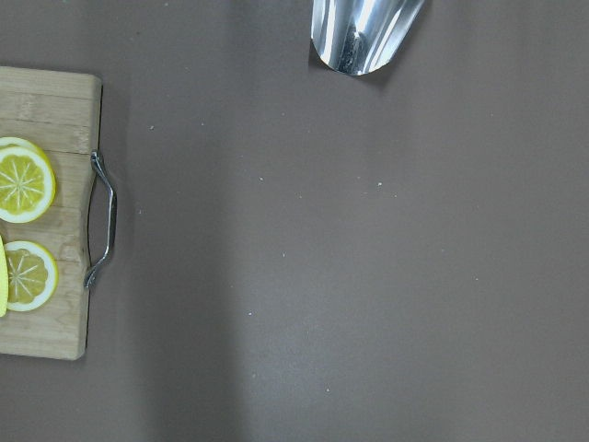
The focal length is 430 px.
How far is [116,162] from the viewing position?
36.7 cm

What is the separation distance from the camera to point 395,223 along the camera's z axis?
0.37 m

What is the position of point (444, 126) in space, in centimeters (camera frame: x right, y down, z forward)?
(12.9, -8.1, 36.9)

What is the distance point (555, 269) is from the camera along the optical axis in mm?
379

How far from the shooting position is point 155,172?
0.37m

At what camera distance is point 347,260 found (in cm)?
37.6

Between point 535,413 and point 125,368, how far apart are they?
1.225 ft

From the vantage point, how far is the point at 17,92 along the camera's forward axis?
1.133ft

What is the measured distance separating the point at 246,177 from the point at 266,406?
20.6 centimetres

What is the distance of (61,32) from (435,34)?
1.044 ft

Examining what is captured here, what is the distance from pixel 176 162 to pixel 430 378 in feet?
0.97

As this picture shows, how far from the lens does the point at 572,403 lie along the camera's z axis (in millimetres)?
387

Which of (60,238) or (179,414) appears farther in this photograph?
(179,414)

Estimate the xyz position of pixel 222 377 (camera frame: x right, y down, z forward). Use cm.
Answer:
(-6.6, 14.1, 38.1)

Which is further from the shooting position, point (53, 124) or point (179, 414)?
point (179, 414)

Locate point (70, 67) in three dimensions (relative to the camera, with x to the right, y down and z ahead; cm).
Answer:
(-19.1, -12.9, 36.1)

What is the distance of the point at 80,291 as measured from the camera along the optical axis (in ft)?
1.17

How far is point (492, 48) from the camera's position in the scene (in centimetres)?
36.5

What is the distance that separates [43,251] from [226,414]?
0.21 meters

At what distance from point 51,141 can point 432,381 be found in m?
0.39
